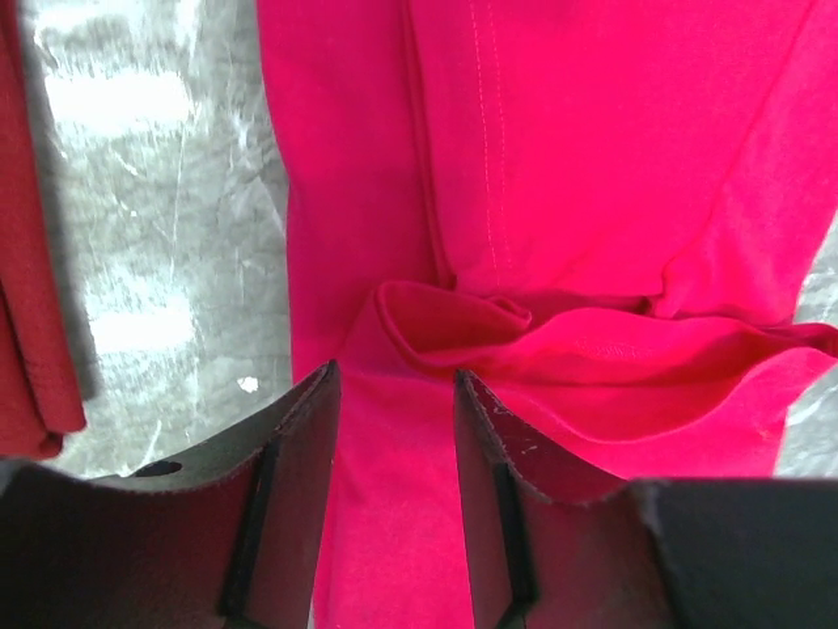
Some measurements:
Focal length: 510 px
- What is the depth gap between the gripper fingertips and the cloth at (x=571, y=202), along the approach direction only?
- 7.1 centimetres.
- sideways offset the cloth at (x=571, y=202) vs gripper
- 6.1 centimetres to the right.
